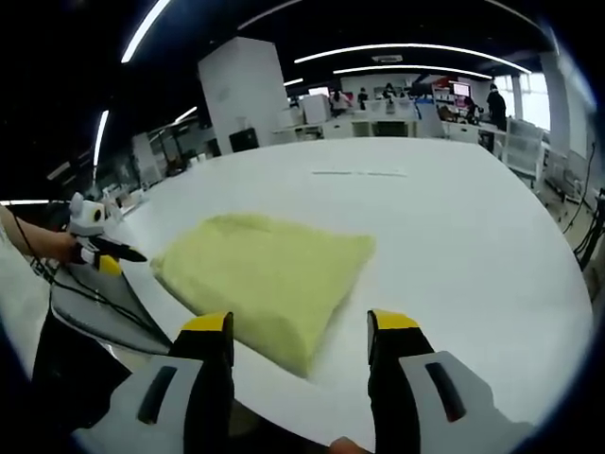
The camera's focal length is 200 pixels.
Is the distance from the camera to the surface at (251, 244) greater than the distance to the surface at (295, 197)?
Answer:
nope
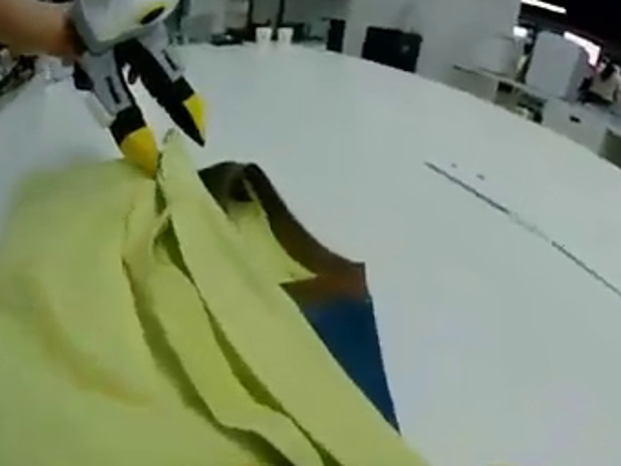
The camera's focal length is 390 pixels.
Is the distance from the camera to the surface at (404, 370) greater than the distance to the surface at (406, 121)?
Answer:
nope
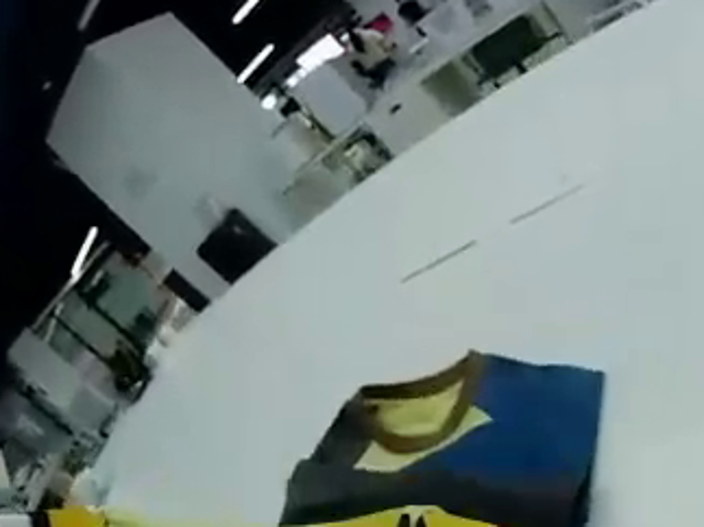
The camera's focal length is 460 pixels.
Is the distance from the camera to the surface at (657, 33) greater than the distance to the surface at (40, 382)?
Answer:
nope
